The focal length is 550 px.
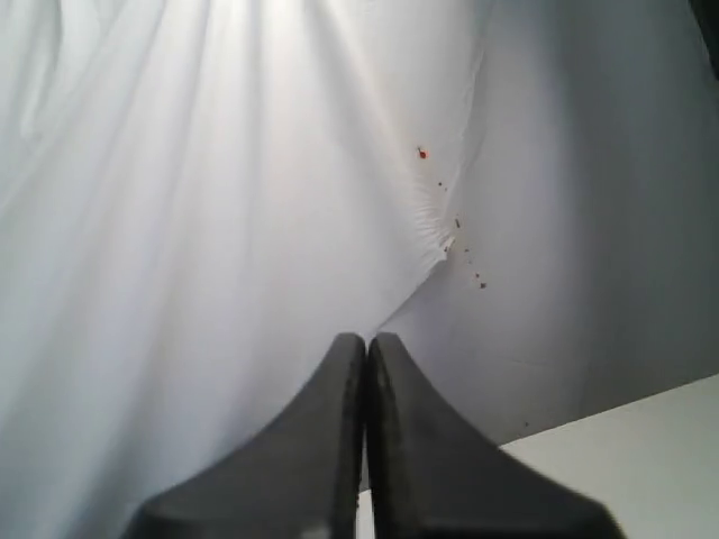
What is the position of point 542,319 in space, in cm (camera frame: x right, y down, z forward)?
(33.8, 13.1, 102.2)

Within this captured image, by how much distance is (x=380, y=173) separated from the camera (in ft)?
3.29

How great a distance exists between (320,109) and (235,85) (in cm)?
15.7

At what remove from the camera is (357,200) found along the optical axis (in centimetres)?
100.9

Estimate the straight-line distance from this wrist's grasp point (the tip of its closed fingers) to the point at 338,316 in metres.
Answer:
0.91

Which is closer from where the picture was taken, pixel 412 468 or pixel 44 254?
pixel 412 468

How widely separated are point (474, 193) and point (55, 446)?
2.884 feet

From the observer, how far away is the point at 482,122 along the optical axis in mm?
1039

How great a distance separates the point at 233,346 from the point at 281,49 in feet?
1.79

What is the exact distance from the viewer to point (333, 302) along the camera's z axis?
101.7 centimetres

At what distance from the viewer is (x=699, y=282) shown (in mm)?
987

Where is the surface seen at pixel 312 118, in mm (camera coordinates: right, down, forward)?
(-83, -237, 1010)

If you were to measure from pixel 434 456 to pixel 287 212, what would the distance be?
3.134ft

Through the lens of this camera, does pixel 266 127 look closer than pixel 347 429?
No

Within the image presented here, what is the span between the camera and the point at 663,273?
99.7cm

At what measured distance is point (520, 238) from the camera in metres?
1.02

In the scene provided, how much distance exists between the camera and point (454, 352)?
1.03m

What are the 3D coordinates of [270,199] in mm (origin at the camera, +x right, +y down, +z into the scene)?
(-161, -89, 1009)

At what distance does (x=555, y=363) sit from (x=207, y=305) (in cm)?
64.4

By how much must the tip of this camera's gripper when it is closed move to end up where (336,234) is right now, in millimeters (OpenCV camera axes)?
(-42, -60, 896)

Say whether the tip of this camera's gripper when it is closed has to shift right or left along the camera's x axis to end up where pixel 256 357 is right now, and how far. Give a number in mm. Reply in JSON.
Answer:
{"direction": "left", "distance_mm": 187}

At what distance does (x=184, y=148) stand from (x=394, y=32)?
0.43 m

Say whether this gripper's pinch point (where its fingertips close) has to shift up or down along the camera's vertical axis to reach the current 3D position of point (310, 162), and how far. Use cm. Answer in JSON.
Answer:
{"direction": "up", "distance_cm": 19.1}

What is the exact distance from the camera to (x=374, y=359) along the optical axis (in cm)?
10.4
